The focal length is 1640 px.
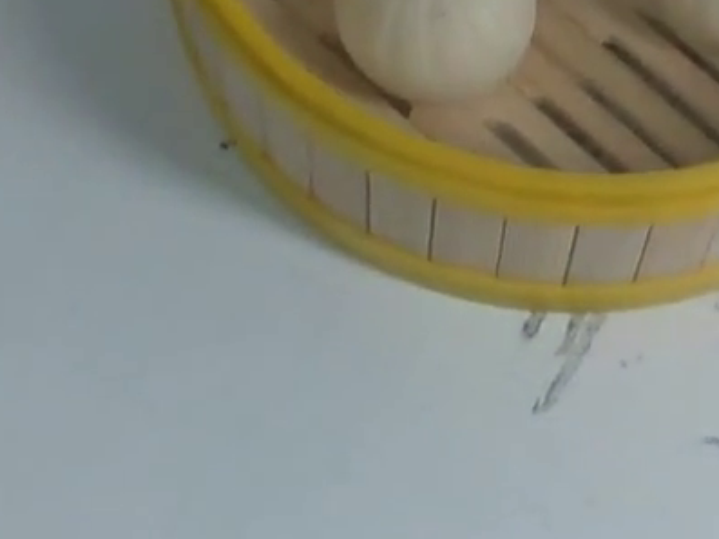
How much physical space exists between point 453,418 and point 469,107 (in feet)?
0.271

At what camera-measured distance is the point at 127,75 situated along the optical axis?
1.574 ft

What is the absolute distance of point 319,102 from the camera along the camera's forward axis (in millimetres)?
398

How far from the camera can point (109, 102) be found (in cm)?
47.5

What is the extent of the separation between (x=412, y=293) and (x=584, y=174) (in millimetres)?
73

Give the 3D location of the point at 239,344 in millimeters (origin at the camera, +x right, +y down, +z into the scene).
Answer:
(-32, 20, 440)

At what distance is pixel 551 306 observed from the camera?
439mm

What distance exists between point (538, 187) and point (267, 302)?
92mm

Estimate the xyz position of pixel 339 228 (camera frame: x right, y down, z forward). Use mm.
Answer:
(-5, -11, 442)

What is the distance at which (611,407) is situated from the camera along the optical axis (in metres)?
0.429

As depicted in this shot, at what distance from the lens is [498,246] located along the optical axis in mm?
415

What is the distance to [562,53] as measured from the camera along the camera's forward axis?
1.469ft

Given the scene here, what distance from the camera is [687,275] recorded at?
0.430 meters

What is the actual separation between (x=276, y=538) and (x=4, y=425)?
77 mm

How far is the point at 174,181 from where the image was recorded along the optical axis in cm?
46.3

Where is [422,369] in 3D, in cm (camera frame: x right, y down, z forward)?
(1.7, 2.7, 43.5)
